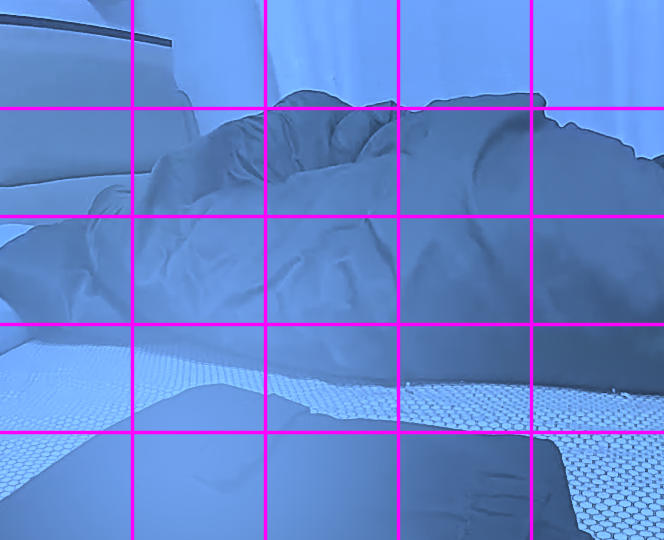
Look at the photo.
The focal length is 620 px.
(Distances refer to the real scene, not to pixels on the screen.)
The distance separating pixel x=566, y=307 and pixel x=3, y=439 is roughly 0.59 m.
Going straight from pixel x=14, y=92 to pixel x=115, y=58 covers 0.47 m.
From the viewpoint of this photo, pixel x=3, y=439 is 0.54 m away.
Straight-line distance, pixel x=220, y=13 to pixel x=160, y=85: 0.33 m.
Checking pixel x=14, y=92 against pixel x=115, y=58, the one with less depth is pixel x=14, y=92.
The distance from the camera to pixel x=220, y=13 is 2.03 m.
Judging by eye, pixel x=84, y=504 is 0.30 m from the camera.
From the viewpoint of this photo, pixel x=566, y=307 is 0.60 m away.
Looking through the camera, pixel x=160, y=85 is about 2.06 m away.
